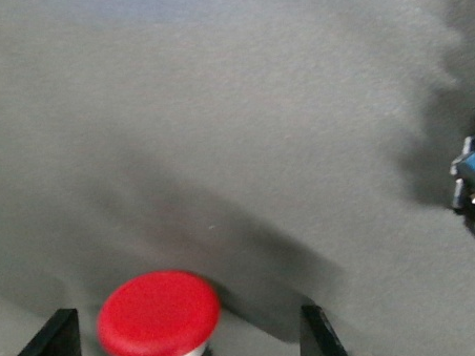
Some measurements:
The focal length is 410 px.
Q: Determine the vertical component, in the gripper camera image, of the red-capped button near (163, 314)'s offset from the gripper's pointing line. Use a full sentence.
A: To line the gripper up with the red-capped button near (163, 314) in its own frame, it must move 2.4 centimetres up.
